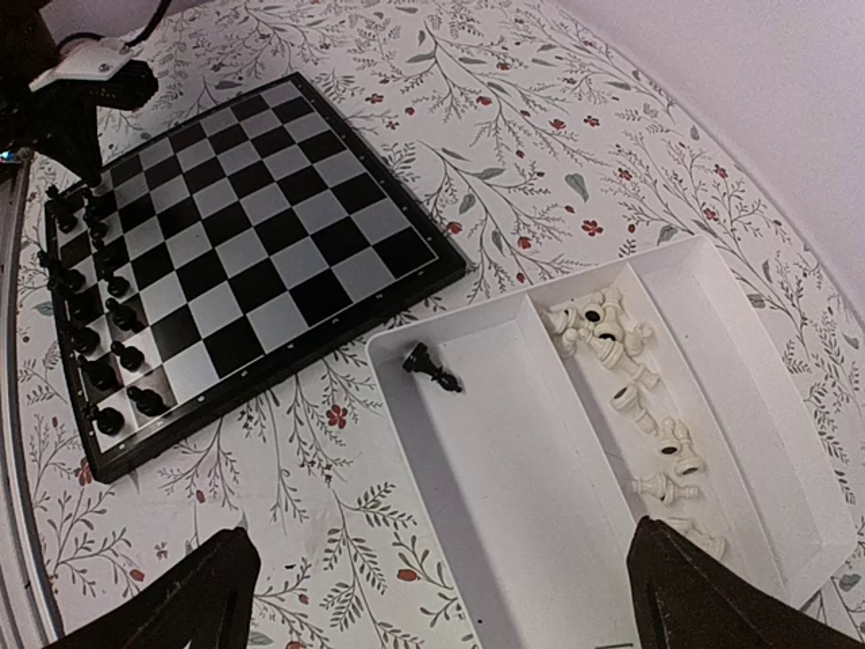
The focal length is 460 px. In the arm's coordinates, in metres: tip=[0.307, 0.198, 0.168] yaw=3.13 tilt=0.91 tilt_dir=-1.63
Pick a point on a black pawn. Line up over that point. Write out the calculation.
Black pawn: at (130, 357)
Where the gripper would land: (423, 547)
Offset right in the picture ≈ -0.189 m
Offset up in the picture ≈ 0.102 m
Picture right, in the arm's axes = (cos(yaw), sin(yaw)) = (cos(3.13), sin(3.13)) = (-1.000, 0.012)
Picture up, in the arm's axes = (-sin(yaw), cos(yaw)) = (-0.012, -1.000)
Move = offset right × picture right + offset up × picture up = -0.189 × (-1.000, 0.012) + 0.102 × (-0.012, -1.000) = (0.188, -0.104) m
Goal = tip + move = (0.307, 0.198) + (0.188, -0.104) = (0.495, 0.094) m
Distance to move = √(0.188² + (-0.104)²) = 0.215 m
Lined up to begin with (within 0.02 m)? 0.215 ≥ 0.02, so no
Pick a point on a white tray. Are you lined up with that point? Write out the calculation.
White tray: at (521, 460)
Where the gripper would land: (423, 547)
Offset right in the picture ≈ 0.058 m
Offset up in the picture ≈ 0.050 m
Picture right, in the arm's axes = (cos(yaw), sin(yaw)) = (cos(3.13), sin(3.13)) = (-1.000, 0.012)
Picture up, in the arm's axes = (-sin(yaw), cos(yaw)) = (-0.012, -1.000)
Move = offset right × picture right + offset up × picture up = 0.058 × (-1.000, 0.012) + 0.050 × (-0.012, -1.000) = (-0.059, -0.049) m
Goal = tip + move = (0.307, 0.198) + (-0.059, -0.049) = (0.248, 0.149) m
Distance to move = √((-0.059)² + (-0.049)²) = 0.077 m
Lined up (within 0.02 m)? 0.077 ≥ 0.02, so no
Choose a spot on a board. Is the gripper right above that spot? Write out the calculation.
Board: at (265, 239)
Where the gripper would land: (423, 547)
Offset right in the picture ≈ -0.108 m
Offset up in the picture ≈ 0.195 m
Picture right, in the arm's axes = (cos(yaw), sin(yaw)) = (cos(3.13), sin(3.13)) = (-1.000, 0.012)
Picture up, in the arm's axes = (-sin(yaw), cos(yaw)) = (-0.012, -1.000)
Move = offset right × picture right + offset up × picture up = -0.108 × (-1.000, 0.012) + 0.195 × (-0.012, -1.000) = (0.106, -0.196) m
Goal = tip + move = (0.307, 0.198) + (0.106, -0.196) = (0.413, 0.002) m
Distance to move = √(0.106² + (-0.196)²) = 0.223 m
Lined up (within 0.02 m)? 0.223 ≥ 0.02, so no
